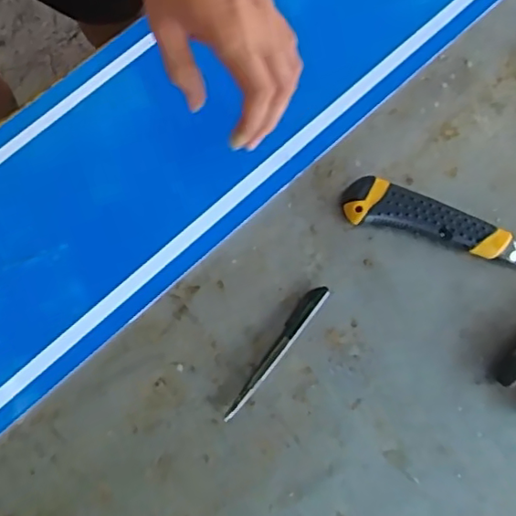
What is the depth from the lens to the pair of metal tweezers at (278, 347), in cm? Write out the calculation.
Edges: (324, 286), (223, 420)
Actual size parallel to the image plane ~ 13.4 cm
Size in the image = sqrt((324 - 223)**2 + (420 - 286)**2) = 168 px
Focal length ~ 580 px
Distance from the camera = focal length * actual size / size in the image = 580 * 13.4 / 168 = 46.3 cm
